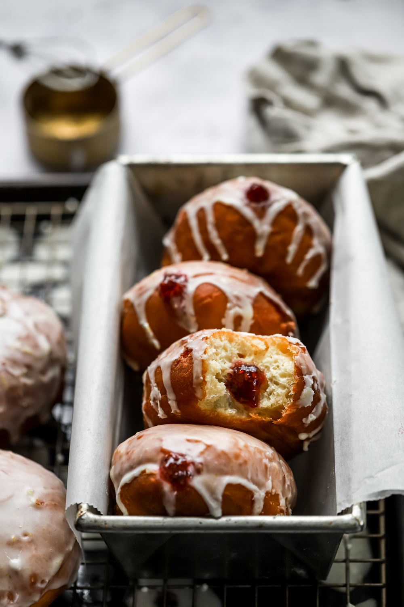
<question>would the brass measuring cup @ (93,98) be more than 26mm across</question>
<answer>Yes.</answer>
<question>how wide the metal loaf pan @ (310,470) is (millimeters)?</question>
<answer>The metal loaf pan @ (310,470): about 109mm.</answer>
<question>Tell me how far into the scene the brass measuring cup @ (93,98) sits, measured from the camera. (Unit: millimeters)</question>
<answer>Somewhere near 639mm.</answer>
<question>What's the distance to the metal loaf pan @ (310,470) from the camera position (millimeters)?</question>
<answer>Depth: 430mm.</answer>
<question>Camera distance of the white parchment paper liner @ (99,323) (millimeters)?</question>
<answer>It's 439mm away.</answer>
